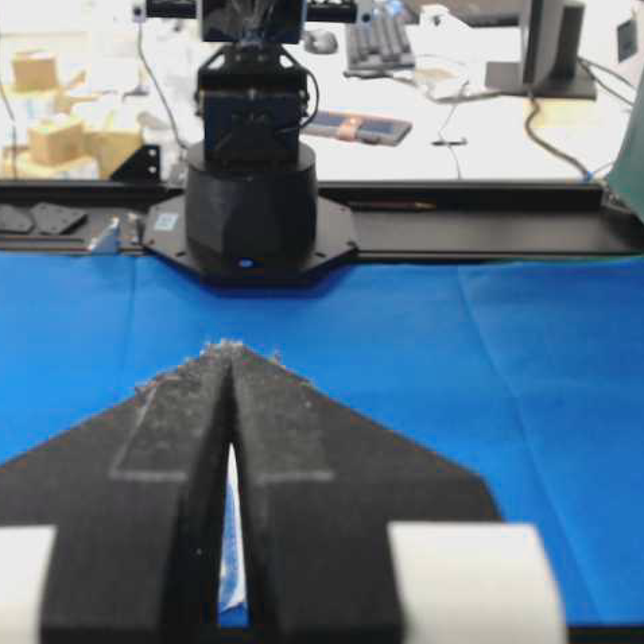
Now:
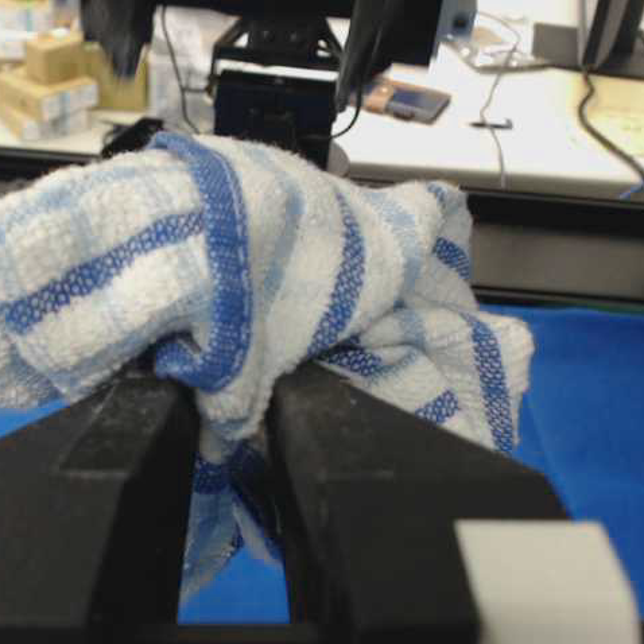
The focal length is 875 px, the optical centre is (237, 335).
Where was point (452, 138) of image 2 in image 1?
[414, 154]
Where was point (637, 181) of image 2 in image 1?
[580, 176]
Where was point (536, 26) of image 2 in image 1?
[488, 64]
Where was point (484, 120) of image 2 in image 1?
[442, 139]
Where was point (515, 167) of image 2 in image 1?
[471, 175]
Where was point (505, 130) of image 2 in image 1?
[461, 145]
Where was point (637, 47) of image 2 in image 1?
[578, 72]
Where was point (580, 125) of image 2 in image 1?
[527, 137]
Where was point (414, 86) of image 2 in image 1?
[379, 118]
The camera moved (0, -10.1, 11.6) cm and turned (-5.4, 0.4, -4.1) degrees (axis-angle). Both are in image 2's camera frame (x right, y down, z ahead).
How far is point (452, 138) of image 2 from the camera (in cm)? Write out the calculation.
In image 1: (414, 154)
Lens distortion: small
Corrected for the turn = (414, 154) rotated by (5.4, -0.4, 4.1) degrees = (428, 80)
Disparity in y = 80 - 138 = -58 px
Pixels from centre = 80 - 335 = -255 px
Depth = (focal length · move down - pixels from centre · move ahead) / disparity = (875 · (-10.1) - (-255) · 11.6) / (-58) = (-8837.5 - (-2958)) / (-58) = -5879.5 / (-58) = 101.4 cm
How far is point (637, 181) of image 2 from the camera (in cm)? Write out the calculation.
In image 1: (580, 176)
Lens distortion: small
Corrected for the turn = (580, 176) rotated by (5.4, -0.4, 4.1) degrees = (594, 115)
Disparity in y = 115 - 181 = -66 px
Pixels from centre = 115 - 335 = -220 px
Depth = (focal length · move down - pixels from centre · move ahead) / disparity = (875 · (-10.1) - (-220) · 11.6) / (-66) = (-8837.5 - (-2552)) / (-66) = -6285.5 / (-66) = 95.2 cm
